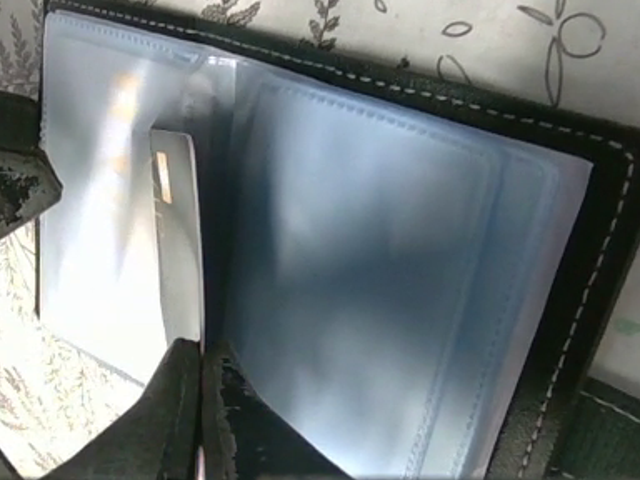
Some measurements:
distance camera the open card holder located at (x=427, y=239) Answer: 13.0 cm
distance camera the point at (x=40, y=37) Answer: 20.2 cm
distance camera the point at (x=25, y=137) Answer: 19.6 cm
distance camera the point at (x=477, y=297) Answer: 12.7 cm
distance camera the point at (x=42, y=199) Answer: 17.4 cm
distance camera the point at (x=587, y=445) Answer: 12.5 cm
